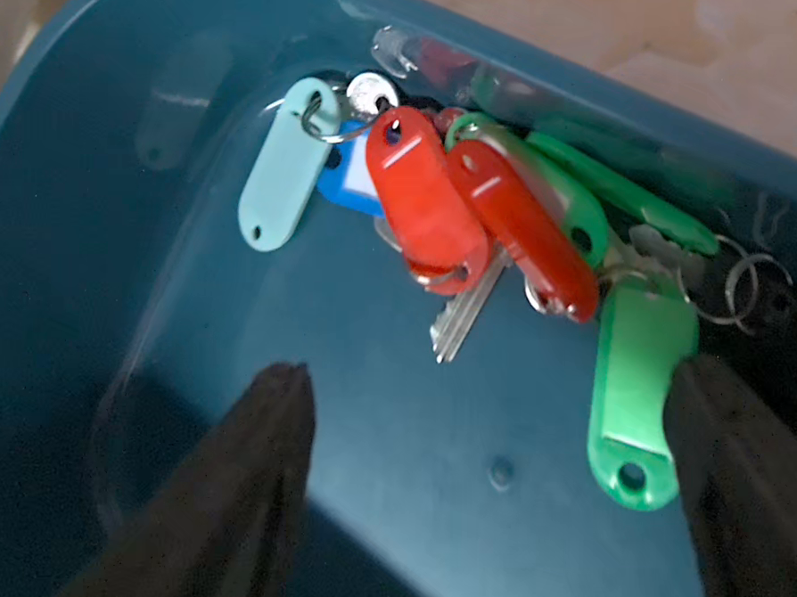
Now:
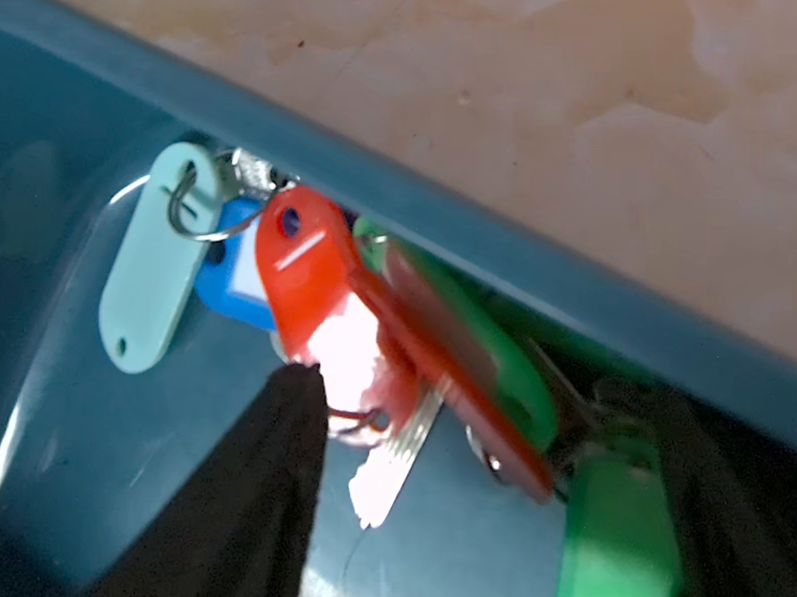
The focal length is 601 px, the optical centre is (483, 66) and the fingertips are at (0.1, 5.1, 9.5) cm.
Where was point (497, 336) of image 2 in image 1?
[567, 181]
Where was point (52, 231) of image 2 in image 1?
[197, 153]
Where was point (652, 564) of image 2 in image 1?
[659, 361]
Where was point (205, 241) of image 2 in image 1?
[330, 143]
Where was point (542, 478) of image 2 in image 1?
[583, 303]
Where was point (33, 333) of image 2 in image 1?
[178, 233]
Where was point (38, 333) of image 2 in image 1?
[183, 232]
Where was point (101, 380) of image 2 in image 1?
[235, 263]
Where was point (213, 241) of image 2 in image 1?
[335, 144]
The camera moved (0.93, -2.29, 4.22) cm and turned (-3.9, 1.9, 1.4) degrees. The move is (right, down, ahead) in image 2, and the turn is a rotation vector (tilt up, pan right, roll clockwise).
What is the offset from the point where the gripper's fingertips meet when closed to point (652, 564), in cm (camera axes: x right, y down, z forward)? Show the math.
In image 1: (659, 361)
Lens distortion: small
Corrected for the turn = (659, 361) rotated by (3.9, -1.9, -1.4) degrees = (639, 305)
Shift in y = 305 − 564 = -259 px
Pixels from centre = 305 − 66 = 239 px
Depth = (focal length × move down − pixels from centre × move ahead) / shift = (601 × (-2.29) − 239 × 4.22) / (-259) = (-1376.29 − 1008.58) / (-259) = -2384.87 / (-259) = 9.2 cm
Right of the camera ≈ 2.6 cm
Down from the camera ≈ 7.2 cm
From the fingertips = (right, down, depth) − fingertips = (2.6, 7.2, 9.2) − (0.1, 5.1, 9.5) = (2.5, 2.1, -0.3) cm
Between the fingers? maybe
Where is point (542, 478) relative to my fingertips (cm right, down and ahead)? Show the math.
In image 1: (583, 303)
Lens distortion: small
Corrected for the turn = (583, 303) rotated by (3.9, -1.9, -1.4) degrees = (566, 254)
Shift in y = 254 − 478 = -224 px
Pixels from centre = 254 − 66 = 188 px
Depth = (focal length × move down − pixels from centre × move ahead) / shift = (601 × (-2.29) − 188 × 4.22) / (-224) = (-1376.29 − 793.36) / (-224) = -2169.65 / (-224) = 9.7 cm
Right of the camera ≈ 0.9 cm
Down from the camera ≈ 6.2 cm
From the fingertips = (right, down, depth) − fingertips = (0.9, 6.2, 9.7) − (0.1, 5.1, 9.5) = (0.8, 1.1, 0.2) cm
Between the fingers? maybe
